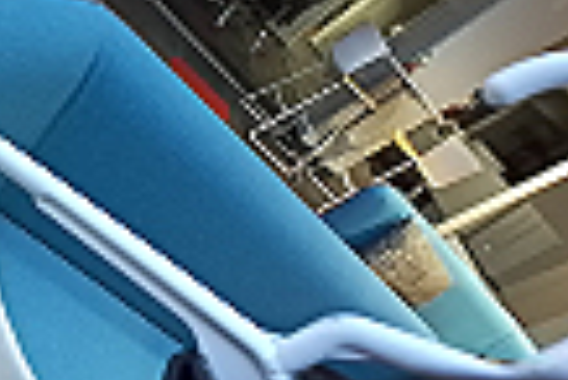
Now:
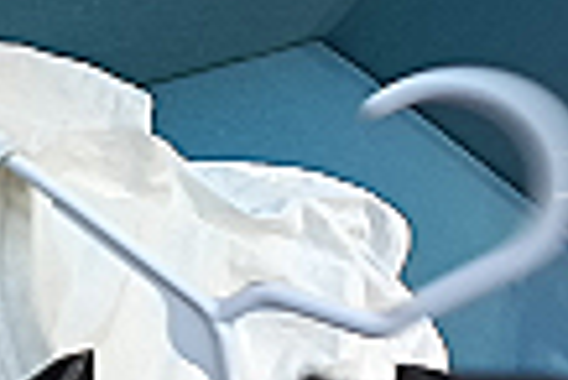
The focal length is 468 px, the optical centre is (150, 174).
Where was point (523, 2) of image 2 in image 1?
[149, 187]
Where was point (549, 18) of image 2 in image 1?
[171, 201]
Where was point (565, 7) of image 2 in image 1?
[180, 194]
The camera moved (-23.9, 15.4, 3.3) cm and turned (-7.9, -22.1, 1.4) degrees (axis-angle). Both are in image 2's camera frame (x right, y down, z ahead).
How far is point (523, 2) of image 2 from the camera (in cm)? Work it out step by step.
Match in image 1: (149, 187)
Lens distortion: small
Corrected for the turn = (149, 187) rotated by (7.9, 22.1, -1.4) degrees = (339, 118)
Disparity in x = 339 - 523 = -184 px
Pixels from centre = 339 - 150 = 189 px
Depth = (focal length × move right - pixels from centre × move ahead) / disparity = (468 × (-23.9) - 189 × 3.3) / (-184) = (-11185.2 - 623.7) / (-184) = -11808.9 / (-184) = 64.2 cm
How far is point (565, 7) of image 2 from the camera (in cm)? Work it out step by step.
Match in image 1: (180, 194)
Lens distortion: small
Corrected for the turn = (180, 194) rotated by (7.9, 22.1, -1.4) degrees = (376, 124)
Disparity in x = 376 - 565 = -189 px
Pixels from centre = 376 - 150 = 226 px
Depth = (focal length × move right - pixels from centre × move ahead) / disparity = (468 × (-23.9) - 226 × 3.3) / (-189) = (-11185.2 - 745.8) / (-189) = -11931 / (-189) = 63.1 cm
